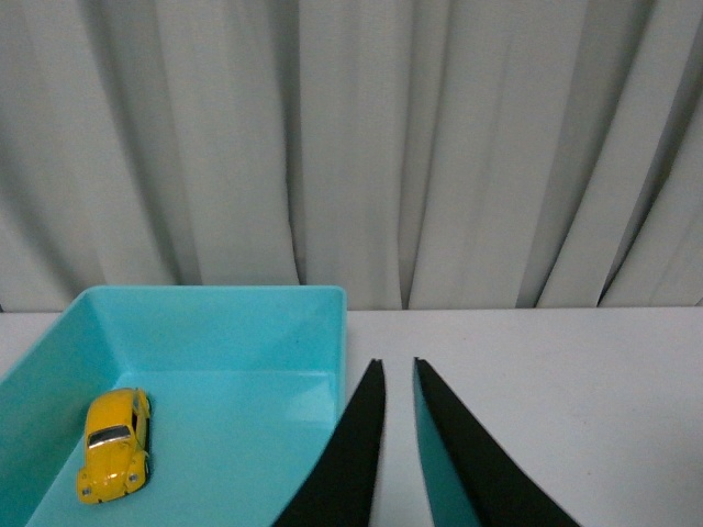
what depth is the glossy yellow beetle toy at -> 33.4 centimetres
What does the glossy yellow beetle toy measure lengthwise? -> 8.9 centimetres
